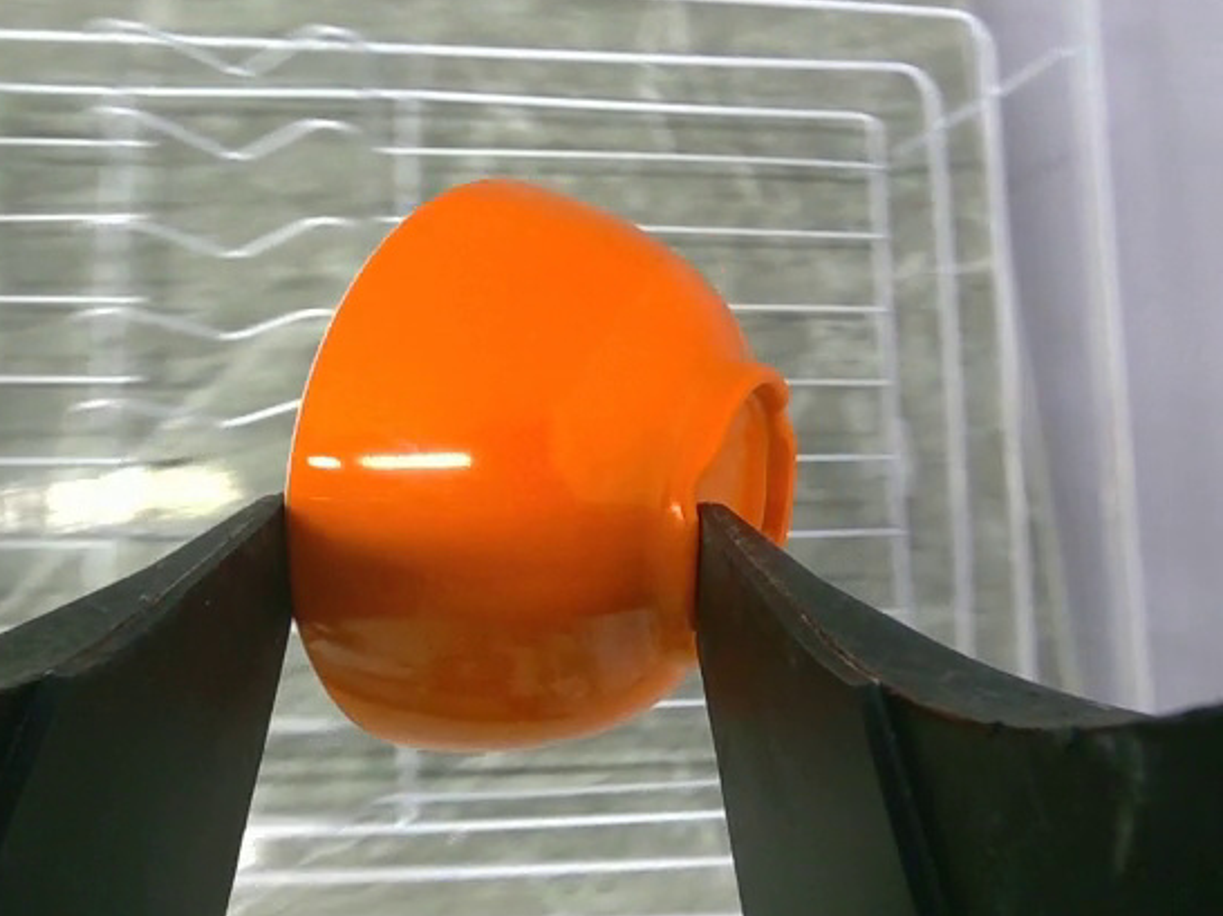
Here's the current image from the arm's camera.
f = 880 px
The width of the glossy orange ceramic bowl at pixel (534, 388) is 2.8 inches.
